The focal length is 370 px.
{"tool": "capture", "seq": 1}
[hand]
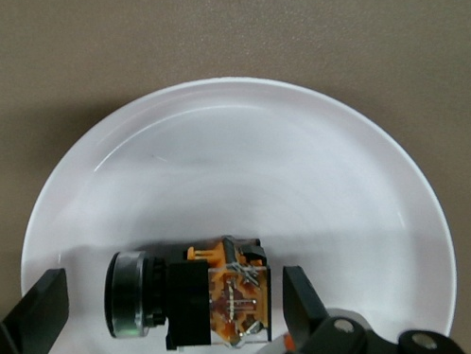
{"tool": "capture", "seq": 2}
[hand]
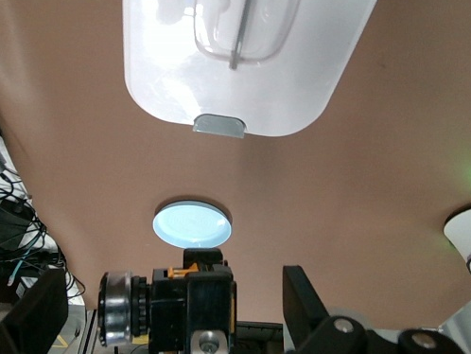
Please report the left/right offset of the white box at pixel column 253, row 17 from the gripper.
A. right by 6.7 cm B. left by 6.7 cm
A.
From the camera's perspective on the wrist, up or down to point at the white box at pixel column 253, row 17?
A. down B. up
B.
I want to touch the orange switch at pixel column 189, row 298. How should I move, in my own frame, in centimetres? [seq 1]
Right by 0.7 cm, then down by 0.3 cm, then back by 1.6 cm
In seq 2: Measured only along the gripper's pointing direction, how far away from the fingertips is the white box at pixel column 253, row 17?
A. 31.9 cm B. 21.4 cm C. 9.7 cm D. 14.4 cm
B.
